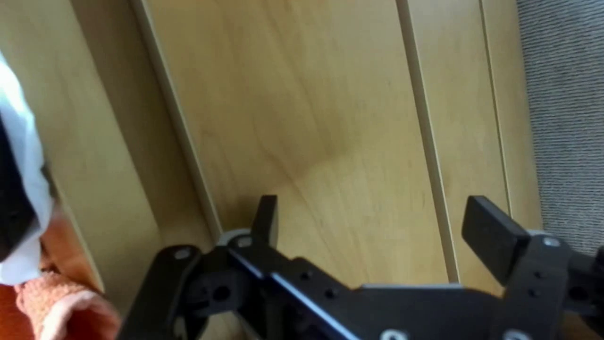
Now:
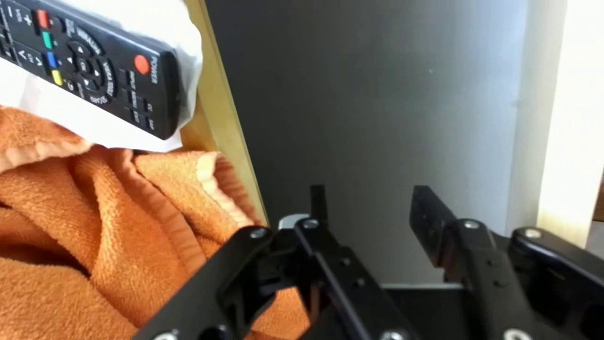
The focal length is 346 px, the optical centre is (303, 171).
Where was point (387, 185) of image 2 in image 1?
hidden
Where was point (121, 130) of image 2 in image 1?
out of view
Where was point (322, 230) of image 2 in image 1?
on the gripper
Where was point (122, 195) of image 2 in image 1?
out of view
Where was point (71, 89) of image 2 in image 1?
out of view
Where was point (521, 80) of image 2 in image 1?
out of view
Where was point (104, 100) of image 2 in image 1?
out of view
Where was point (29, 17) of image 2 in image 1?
out of view
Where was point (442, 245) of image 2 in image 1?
on the gripper
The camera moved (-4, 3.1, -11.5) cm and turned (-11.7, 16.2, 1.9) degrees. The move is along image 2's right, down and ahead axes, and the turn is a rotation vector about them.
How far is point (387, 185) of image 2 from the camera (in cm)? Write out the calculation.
In image 1: hidden, so can't triangulate
Estimated depth ≈ 44.1 cm
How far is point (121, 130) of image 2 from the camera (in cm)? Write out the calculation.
In image 1: out of view, so can't triangulate
Estimated depth ≈ 20.2 cm
